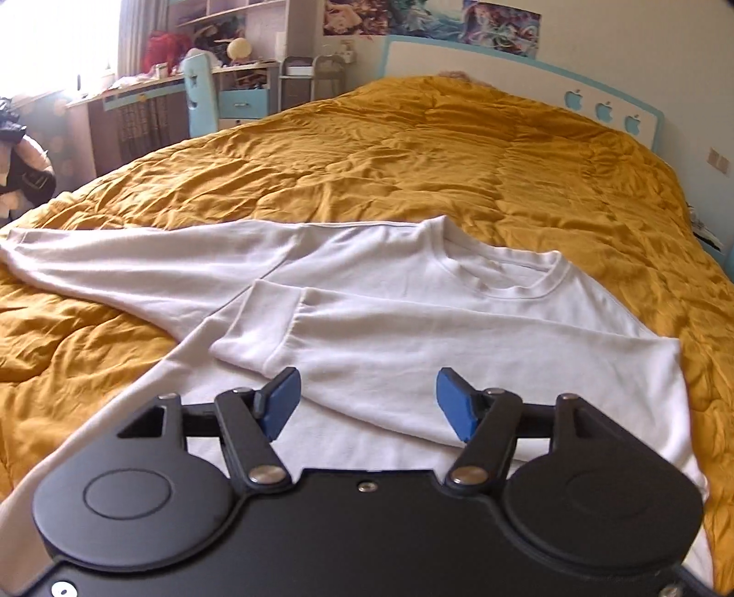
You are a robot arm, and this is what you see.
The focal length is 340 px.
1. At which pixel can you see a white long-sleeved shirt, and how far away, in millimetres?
column 395, row 285, 364 millimeters
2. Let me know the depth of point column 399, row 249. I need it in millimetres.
416
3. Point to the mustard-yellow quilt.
column 413, row 152
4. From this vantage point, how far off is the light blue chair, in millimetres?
998
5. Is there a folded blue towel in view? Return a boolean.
False
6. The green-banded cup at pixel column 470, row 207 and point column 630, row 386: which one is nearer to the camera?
Not found.
